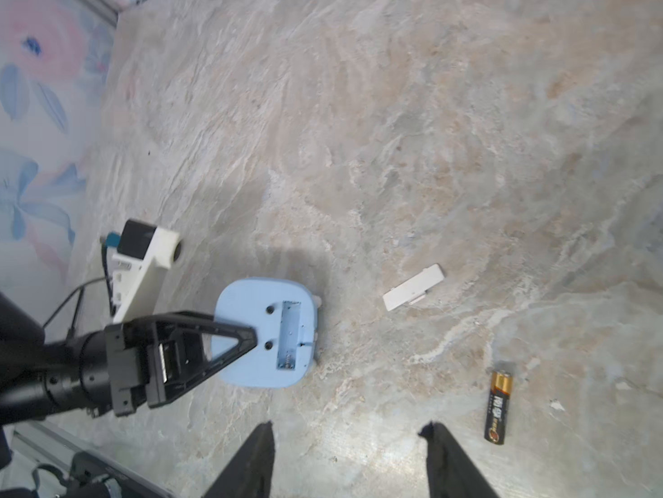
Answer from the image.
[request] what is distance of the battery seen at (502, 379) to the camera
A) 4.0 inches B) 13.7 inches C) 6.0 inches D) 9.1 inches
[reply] D)
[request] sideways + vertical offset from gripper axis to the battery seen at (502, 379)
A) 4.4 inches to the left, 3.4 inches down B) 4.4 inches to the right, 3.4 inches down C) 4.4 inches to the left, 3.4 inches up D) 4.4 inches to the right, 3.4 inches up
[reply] B)
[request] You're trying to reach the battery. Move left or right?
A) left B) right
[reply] B)
